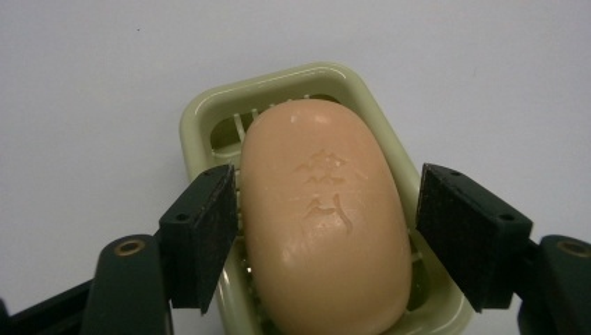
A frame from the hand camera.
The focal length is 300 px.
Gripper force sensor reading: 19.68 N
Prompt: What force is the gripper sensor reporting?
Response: The gripper force sensor is reporting 19.68 N.

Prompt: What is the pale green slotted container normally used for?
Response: It is normally used to hold a bar of soap and let water drain away.

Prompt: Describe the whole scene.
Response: A peach-orange bar of soap with characters marked on its top sits in a pale green plastic dish with slots in its base. The dish rests on a plain, light grey-white surface. Two black gripper fingers are on either side of it.

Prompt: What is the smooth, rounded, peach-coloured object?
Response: It is a bar of soap.

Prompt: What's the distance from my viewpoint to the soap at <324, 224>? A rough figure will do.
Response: Roughly 3 inches.

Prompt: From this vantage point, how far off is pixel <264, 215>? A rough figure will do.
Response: Roughly 3 inches.

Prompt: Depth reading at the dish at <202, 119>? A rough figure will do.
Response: Roughly 5 inches.

